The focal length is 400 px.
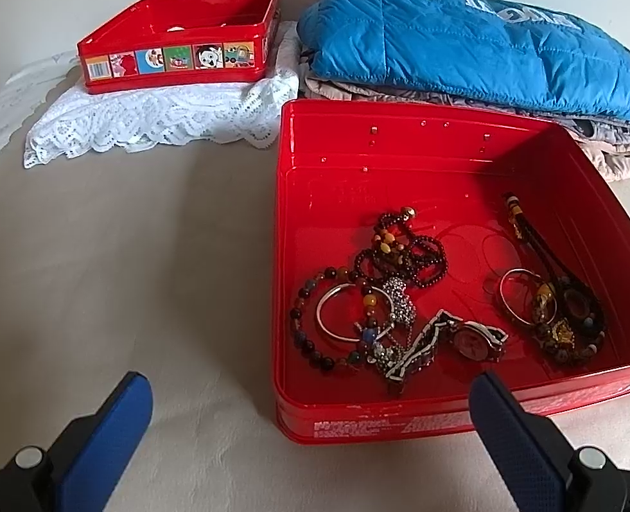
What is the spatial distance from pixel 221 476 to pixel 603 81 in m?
0.506

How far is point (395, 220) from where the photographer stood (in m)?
0.293

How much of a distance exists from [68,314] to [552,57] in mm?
512

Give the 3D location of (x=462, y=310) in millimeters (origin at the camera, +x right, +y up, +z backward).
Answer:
(99, -36, -253)

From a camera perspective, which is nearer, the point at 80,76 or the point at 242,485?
the point at 242,485

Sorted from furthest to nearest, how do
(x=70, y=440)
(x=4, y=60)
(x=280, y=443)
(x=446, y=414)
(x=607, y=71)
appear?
(x=4, y=60) → (x=607, y=71) → (x=280, y=443) → (x=446, y=414) → (x=70, y=440)

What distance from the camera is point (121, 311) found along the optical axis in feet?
0.797

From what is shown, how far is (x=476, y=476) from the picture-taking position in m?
0.182

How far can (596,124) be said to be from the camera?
0.351m

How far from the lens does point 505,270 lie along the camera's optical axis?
0.275m

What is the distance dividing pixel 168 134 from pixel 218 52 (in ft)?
0.363

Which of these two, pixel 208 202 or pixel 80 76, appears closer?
pixel 208 202

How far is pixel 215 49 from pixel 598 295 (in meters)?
0.434

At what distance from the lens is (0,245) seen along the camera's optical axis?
0.909 ft

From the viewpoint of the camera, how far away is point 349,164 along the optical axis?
1.103ft

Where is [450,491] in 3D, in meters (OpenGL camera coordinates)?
(0.074, -0.127, -0.177)

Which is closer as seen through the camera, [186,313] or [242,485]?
[242,485]

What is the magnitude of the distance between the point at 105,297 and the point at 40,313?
5.6 centimetres

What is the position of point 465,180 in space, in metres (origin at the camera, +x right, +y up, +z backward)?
(0.137, 0.069, -0.337)

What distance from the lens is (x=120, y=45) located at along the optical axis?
36.3cm

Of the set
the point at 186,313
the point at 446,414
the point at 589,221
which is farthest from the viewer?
the point at 589,221

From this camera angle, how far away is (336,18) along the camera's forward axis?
0.345 m

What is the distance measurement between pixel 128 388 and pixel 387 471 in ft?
0.506
